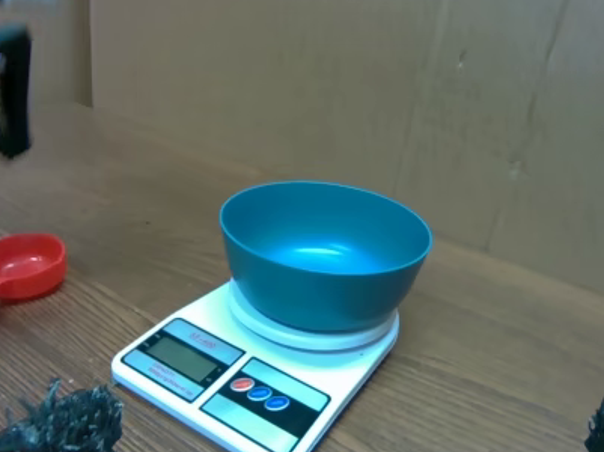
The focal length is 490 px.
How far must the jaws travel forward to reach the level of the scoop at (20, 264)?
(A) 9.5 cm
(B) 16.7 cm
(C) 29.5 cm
C
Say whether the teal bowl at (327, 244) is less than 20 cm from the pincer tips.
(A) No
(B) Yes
A
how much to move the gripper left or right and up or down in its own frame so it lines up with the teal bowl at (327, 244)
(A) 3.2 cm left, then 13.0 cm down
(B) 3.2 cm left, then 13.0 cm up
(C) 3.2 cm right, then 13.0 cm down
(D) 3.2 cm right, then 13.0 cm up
A
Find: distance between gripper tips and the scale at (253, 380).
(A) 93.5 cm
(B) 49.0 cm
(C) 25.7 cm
C
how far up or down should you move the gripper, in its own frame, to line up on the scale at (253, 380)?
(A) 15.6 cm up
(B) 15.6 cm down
B
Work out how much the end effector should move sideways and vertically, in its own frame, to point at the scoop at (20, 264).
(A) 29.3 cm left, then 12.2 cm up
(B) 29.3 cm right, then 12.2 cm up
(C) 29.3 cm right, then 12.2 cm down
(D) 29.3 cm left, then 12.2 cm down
D
